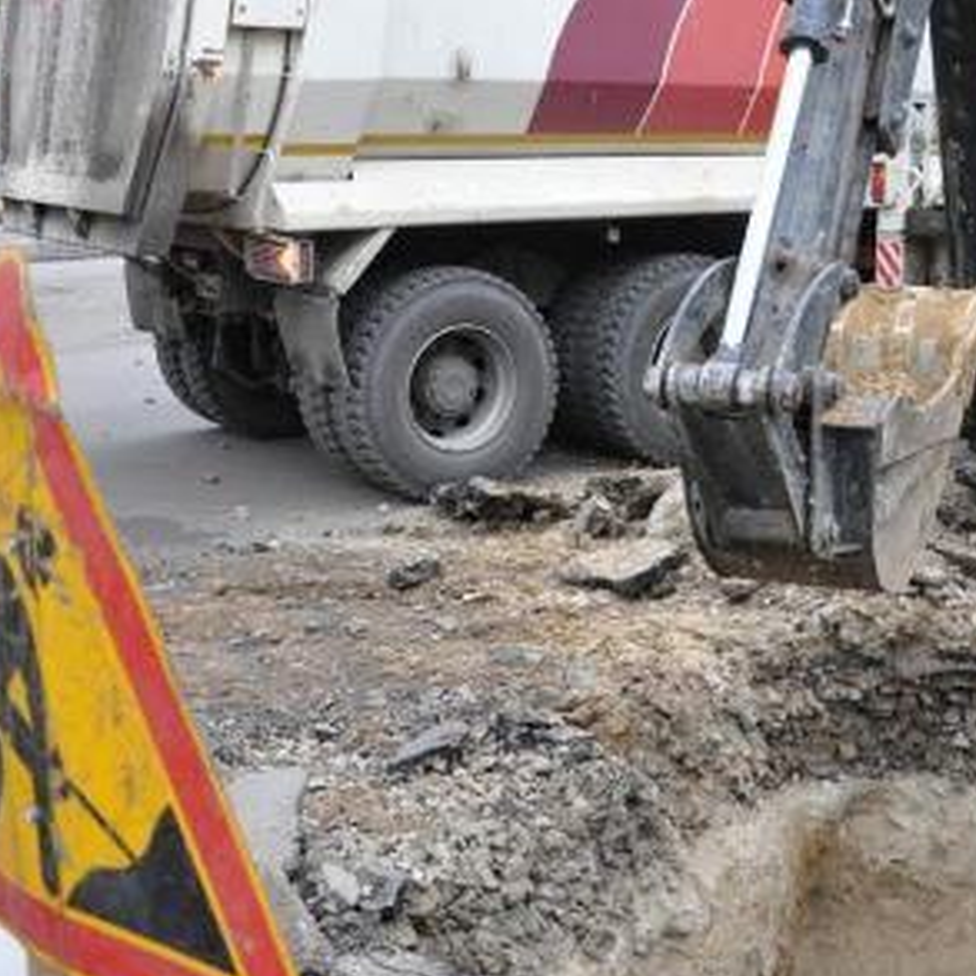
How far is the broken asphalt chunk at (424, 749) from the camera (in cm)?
422.5
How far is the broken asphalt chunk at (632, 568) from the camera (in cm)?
558.2
